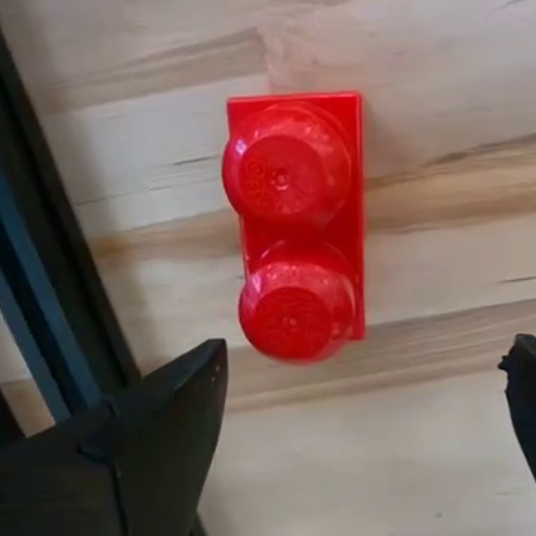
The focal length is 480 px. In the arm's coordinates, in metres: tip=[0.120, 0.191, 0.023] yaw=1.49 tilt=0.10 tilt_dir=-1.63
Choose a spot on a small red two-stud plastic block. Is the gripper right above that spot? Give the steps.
Small red two-stud plastic block: pixel (294, 225)
Going straight down, the gripper lands at: (367, 294)
Gap right in the image ≈ -0.015 m
Gap up in the image ≈ 0.030 m
Image right, in the arm's axes = (cos(yaw), sin(yaw)) = (cos(1.49), sin(1.49)) = (0.081, 0.997)
Image up, in the arm's axes = (-sin(yaw), cos(yaw)) = (-0.997, 0.081)
Move = gap right · image right + gap up · image up = -0.015 · (0.081, 0.997) + 0.030 · (-0.997, 0.081) = (-0.031, -0.013) m
New position = tip + move = (0.120, 0.191) + (-0.031, -0.013) = (0.089, 0.178) m
Length of the move = √((-0.031)² + (-0.013)²) = 0.034 m
Lined up (within 0.02 m)? 0.034 ≥ 0.02, so no
